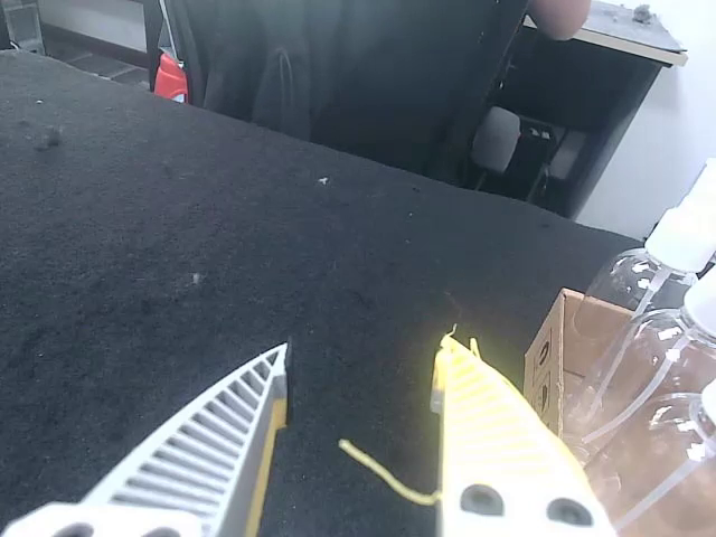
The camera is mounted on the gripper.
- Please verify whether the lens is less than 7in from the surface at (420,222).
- no
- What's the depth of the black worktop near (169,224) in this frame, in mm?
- Estimated at 353mm.
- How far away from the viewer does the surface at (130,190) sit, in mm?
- Its depth is about 376mm.
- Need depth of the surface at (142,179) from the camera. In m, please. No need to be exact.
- About 0.39m from the camera.
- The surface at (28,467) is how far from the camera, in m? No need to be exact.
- Roughly 0.21m.
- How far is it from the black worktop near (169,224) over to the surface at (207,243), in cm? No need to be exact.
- Straight line: 3cm.
